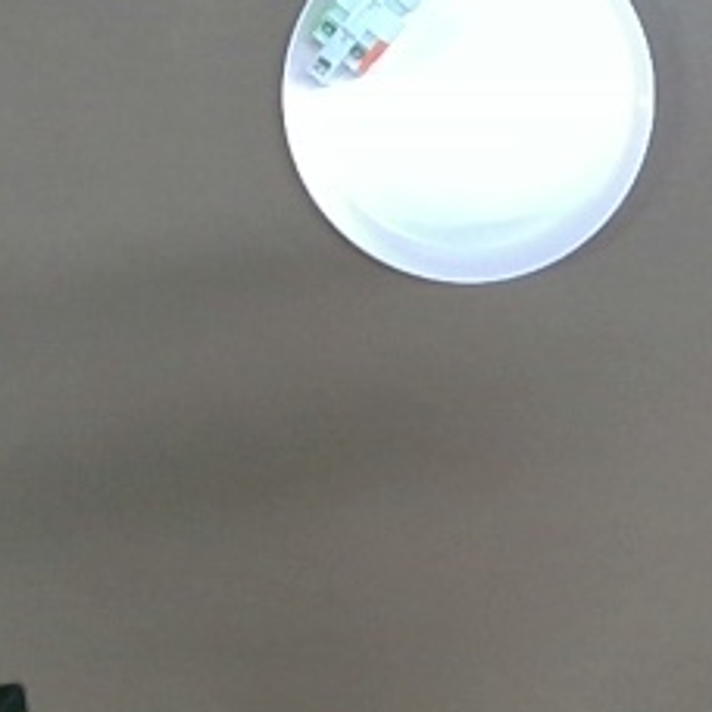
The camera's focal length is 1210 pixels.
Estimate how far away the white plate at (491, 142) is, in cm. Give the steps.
True size ≈ 18.5 cm
Edge pixels: (282, 96), (654, 96)
Apparent size = 654 − 282 = 372 px
Depth = focal length × true size ÷ apparent size = 1210 × 18.5 ÷ 372 = 60.2 cm
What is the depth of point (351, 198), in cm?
61.9
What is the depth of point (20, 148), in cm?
62.7
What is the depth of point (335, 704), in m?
0.67
